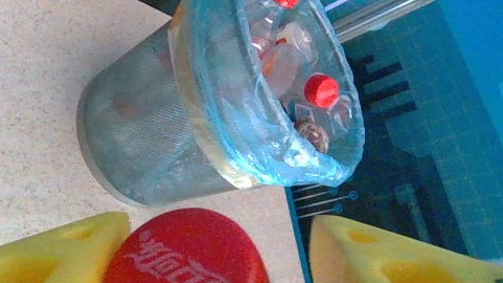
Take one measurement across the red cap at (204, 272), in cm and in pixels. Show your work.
Real size: about 3.0 cm
Opposite edges: (106, 272), (267, 272)
Size in the image = 267 - 106 = 161 px
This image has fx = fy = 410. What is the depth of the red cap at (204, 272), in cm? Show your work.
Depth = focal length * real size / size in the image = 410 * 3.0 / 161 = 7.6 cm
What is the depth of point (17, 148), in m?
0.45
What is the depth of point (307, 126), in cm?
46.5
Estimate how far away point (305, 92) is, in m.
0.39
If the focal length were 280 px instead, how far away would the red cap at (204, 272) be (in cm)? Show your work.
Depth = focal length * real size / size in the image = 280 * 3.0 / 161 = 5.2 cm
